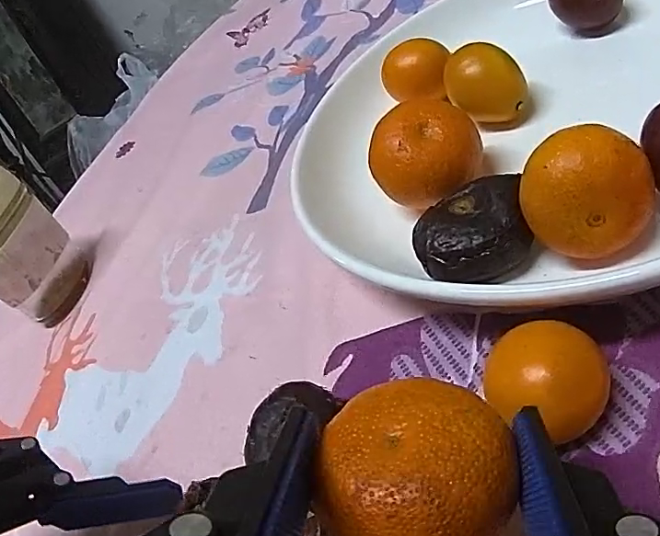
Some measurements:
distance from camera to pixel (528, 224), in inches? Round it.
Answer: 7 inches
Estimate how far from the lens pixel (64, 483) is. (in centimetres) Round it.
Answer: 20 centimetres
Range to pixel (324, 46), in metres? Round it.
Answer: 0.46 metres
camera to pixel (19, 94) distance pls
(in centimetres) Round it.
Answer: 166 centimetres
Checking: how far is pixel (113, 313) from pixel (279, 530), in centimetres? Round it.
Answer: 30 centimetres
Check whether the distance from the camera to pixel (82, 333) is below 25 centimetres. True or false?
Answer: False
